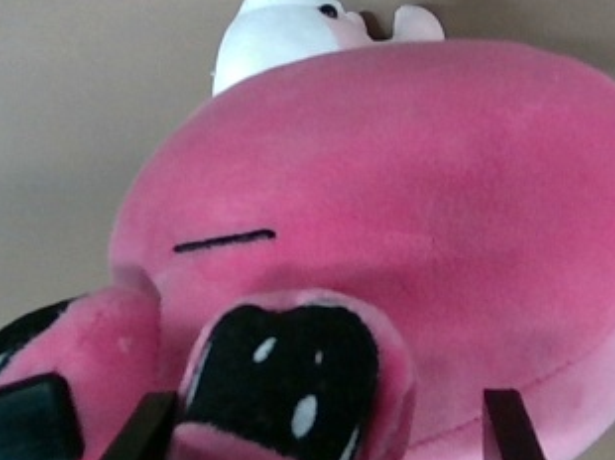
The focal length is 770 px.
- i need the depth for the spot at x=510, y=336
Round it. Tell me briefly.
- Close to 7 inches.
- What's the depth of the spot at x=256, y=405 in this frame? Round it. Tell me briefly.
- Depth: 6 inches.
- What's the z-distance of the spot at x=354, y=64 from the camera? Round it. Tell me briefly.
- Depth: 8 inches.
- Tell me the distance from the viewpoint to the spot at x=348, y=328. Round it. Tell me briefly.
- That's 6 inches.
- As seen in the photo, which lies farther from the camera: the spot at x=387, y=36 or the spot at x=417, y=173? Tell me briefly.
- The spot at x=387, y=36 sits farther back.
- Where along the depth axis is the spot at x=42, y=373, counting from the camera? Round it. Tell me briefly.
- It's about 6 inches away.
